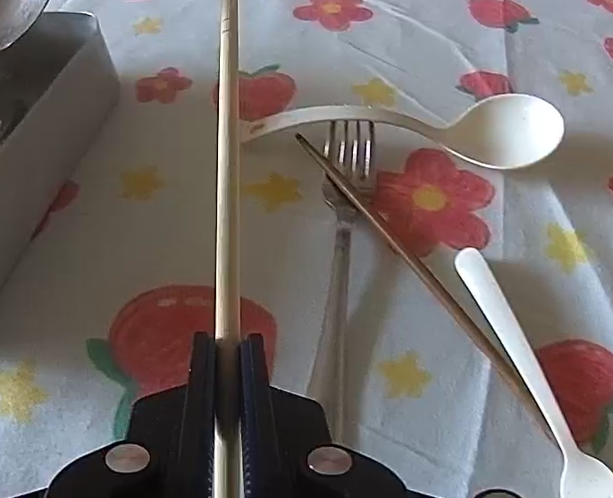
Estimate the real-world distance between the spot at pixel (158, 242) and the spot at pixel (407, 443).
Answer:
about 5.8 in
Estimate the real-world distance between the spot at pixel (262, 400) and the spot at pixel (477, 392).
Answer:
about 5.6 in
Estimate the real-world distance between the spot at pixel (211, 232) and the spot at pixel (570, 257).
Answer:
about 6.9 in
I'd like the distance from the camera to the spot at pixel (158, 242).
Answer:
about 10.2 in
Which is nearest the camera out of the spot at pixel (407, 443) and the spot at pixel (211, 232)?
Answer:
the spot at pixel (407, 443)
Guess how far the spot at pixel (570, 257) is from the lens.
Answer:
about 9.7 in
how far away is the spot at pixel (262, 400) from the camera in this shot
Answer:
about 3.8 in
